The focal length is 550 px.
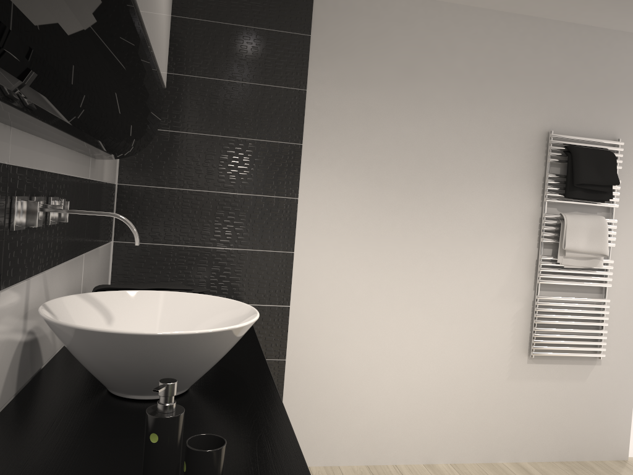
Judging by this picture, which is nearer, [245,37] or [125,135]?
[125,135]

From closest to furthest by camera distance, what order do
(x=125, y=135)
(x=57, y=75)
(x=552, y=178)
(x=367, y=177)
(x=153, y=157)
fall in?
(x=57, y=75) → (x=125, y=135) → (x=153, y=157) → (x=367, y=177) → (x=552, y=178)

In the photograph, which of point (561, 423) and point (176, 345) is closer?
point (176, 345)

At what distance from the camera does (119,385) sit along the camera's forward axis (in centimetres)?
133

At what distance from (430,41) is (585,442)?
2488 millimetres

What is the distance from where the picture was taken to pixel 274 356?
2.83 meters

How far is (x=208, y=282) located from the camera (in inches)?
108

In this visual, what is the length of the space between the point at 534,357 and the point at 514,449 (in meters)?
0.54

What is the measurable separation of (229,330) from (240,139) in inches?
63.3

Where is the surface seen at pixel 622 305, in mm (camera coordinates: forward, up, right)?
(3248, -512, 1812)

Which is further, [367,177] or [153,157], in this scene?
[367,177]

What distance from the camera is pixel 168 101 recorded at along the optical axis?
268cm

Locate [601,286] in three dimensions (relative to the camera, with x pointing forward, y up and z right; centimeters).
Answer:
(317, -39, 165)

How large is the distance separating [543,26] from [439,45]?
64 cm

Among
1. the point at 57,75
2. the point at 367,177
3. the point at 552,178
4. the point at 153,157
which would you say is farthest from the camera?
the point at 552,178

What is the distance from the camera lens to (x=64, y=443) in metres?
1.11

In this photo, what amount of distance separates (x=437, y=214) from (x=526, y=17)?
47.9 inches

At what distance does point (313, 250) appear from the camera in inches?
113

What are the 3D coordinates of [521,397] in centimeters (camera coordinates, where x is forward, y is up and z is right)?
(313, -102, 117)

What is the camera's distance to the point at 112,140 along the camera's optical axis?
5.28ft

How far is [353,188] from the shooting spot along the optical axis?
9.48 ft

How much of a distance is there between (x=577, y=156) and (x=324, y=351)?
1.75 meters

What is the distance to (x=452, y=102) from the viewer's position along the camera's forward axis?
299 cm
